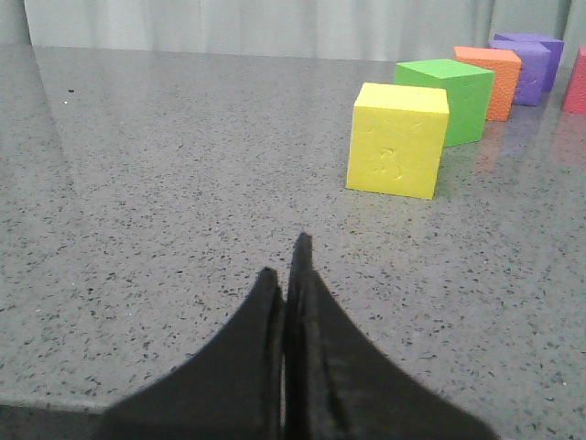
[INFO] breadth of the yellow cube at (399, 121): 0.059 metres
